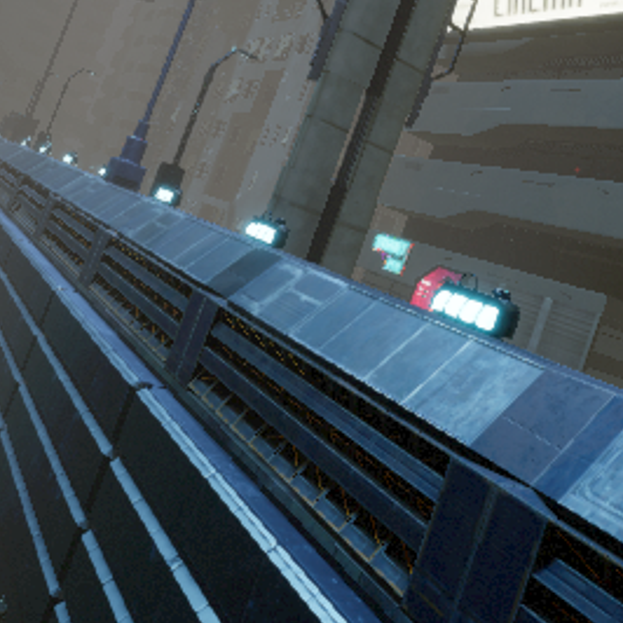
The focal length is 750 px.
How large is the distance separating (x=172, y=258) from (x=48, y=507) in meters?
3.95

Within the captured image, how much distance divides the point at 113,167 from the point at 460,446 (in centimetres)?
1615

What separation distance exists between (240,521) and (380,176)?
973 cm

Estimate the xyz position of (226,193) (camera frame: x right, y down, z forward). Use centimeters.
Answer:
(-560, -841, 5275)

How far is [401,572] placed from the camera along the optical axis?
592cm

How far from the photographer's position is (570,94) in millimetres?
20892

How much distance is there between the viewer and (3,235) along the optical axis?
22.4 m

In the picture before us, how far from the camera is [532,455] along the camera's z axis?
18.1 ft

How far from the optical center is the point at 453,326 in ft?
23.7

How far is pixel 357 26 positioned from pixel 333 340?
881cm

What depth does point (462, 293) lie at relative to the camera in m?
8.50

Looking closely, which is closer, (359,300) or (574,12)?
(359,300)

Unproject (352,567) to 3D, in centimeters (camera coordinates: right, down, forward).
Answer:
(38, 203, 636)

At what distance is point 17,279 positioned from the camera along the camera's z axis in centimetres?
1889

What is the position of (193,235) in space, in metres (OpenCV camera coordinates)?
(-1.87, -1.32, 12.79)

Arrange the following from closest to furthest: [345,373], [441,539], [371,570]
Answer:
[441,539]
[371,570]
[345,373]

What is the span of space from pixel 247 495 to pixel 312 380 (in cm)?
124

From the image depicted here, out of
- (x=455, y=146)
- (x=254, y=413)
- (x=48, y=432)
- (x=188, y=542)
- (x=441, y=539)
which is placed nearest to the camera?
(x=441, y=539)

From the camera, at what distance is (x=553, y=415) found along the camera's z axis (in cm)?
565

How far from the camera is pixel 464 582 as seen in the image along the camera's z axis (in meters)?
5.28

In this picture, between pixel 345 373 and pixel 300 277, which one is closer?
pixel 345 373

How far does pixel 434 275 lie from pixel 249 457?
1700cm

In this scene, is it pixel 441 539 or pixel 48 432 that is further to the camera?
pixel 48 432
